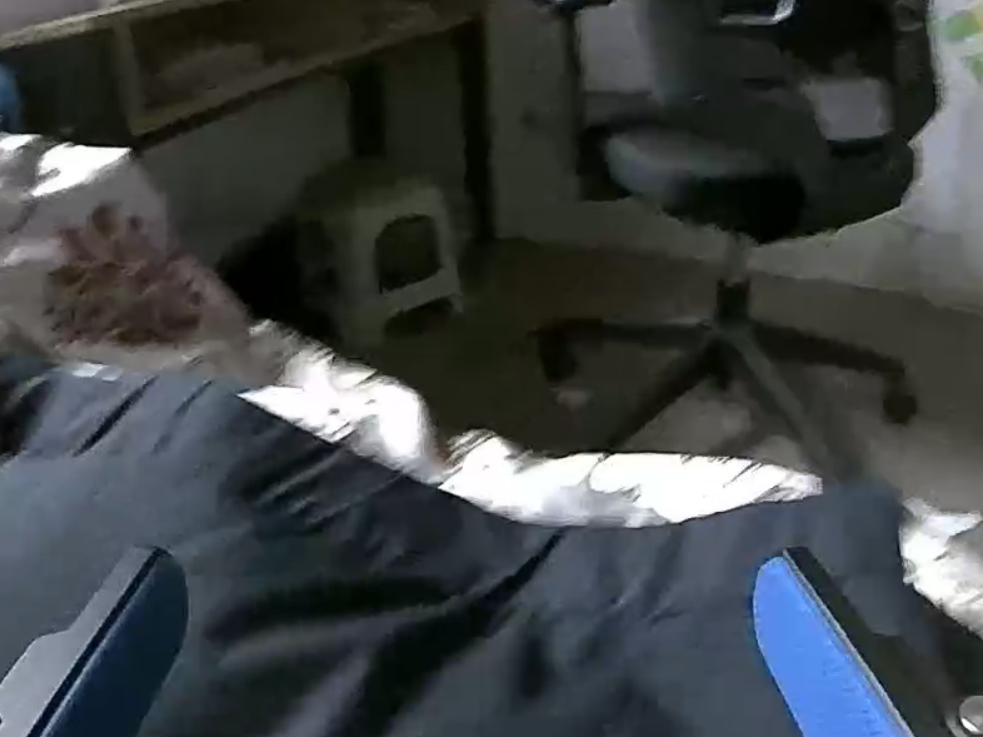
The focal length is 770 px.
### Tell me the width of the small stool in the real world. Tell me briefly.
Around 1.1 feet across.

